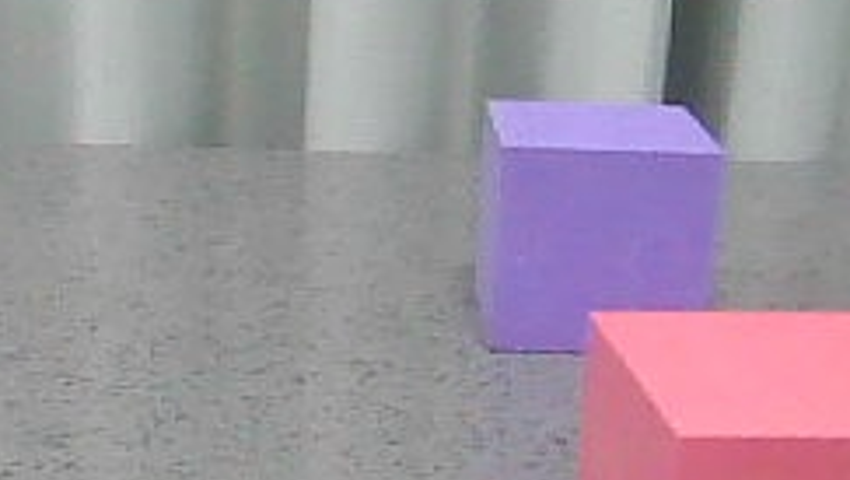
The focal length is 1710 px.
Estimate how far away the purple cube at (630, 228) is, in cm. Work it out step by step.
Physical span ≈ 6.5 cm
Edge pixels: (481, 225), (719, 231)
Apparent span = √((719 − 481)² + (231 − 225)²) = 238 px
Distance = focal length × physical span / apparent span = 1710 × 6.5 / 238 = 46.7 cm
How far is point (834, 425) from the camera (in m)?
0.280
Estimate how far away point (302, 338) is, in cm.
49.0
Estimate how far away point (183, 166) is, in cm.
67.8
